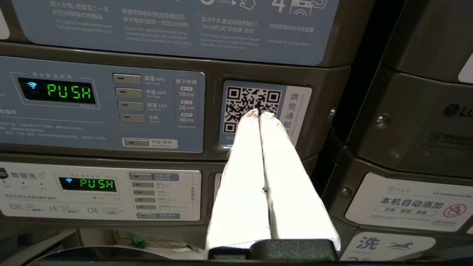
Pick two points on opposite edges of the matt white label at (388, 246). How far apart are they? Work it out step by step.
Actual size ≈ 15.3 cm
Edges: (347, 246), (432, 246)
Size in the image = 432 - 347 = 85 px
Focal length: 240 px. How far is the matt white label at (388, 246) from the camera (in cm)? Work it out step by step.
Distance from the camera = focal length * actual size / size in the image = 240 * 15.3 / 85 = 43.2 cm
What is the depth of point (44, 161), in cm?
30.1
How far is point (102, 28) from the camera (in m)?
0.220
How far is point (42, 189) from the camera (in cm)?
32.4
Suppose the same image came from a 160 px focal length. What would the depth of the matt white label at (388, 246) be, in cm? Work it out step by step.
Distance from the camera = focal length * actual size / size in the image = 160 * 15.3 / 85 = 28.8 cm
